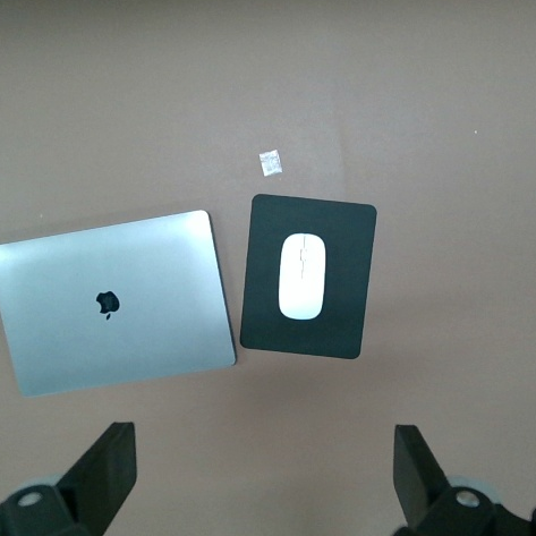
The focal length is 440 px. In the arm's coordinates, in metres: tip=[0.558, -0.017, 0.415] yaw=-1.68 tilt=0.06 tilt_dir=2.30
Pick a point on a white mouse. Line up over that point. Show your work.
White mouse: pixel (301, 289)
Where the gripper would land: (298, 274)
Offset right in the image ~ 0.004 m
Offset up in the image ~ -0.021 m
Image right, in the arm's axes = (cos(yaw), sin(yaw)) = (cos(-1.68), sin(-1.68)) = (-0.109, -0.994)
Image up, in the arm's axes = (-sin(yaw), cos(yaw)) = (0.994, -0.109)
Move = offset right * image right + offset up * image up = 0.004 * (-0.109, -0.994) + (-0.021) * (0.994, -0.109) = (-0.021, -0.002) m
Target = tip + move = (0.558, -0.017) + (-0.021, -0.002) = (0.537, -0.019) m
Length of the move = sqrt((-0.021)**2 + (-0.002)**2) = 0.021 m
Lined up already (within 0.02 m)? 0.021 >= 0.02, so no
